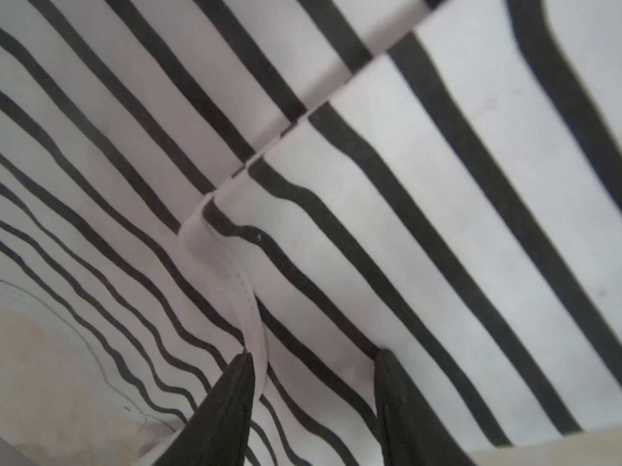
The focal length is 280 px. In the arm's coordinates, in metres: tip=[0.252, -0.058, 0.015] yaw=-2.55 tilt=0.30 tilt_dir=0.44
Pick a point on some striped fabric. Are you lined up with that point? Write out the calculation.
Striped fabric: pixel (471, 216)
Spot straight below the gripper: (310, 362)
Offset right in the image ≈ 0.038 m
Offset up in the image ≈ 0.057 m
Image right, in the arm's axes = (cos(yaw), sin(yaw)) = (cos(-2.55), sin(-2.55)) = (-0.830, -0.558)
Image up, in the arm's axes = (-sin(yaw), cos(yaw)) = (0.558, -0.830)
Move = offset right * image right + offset up * image up = 0.038 * (-0.830, -0.558) + 0.057 * (0.558, -0.830) = (0.000, -0.069) m
Target = tip + move = (0.252, -0.058) + (0.000, -0.069) = (0.252, -0.127) m
Length of the move = sqrt(0.000^2 + (-0.069)^2) = 0.069 m
Lined up (within 0.02 m)? 0.069 >= 0.02, so no
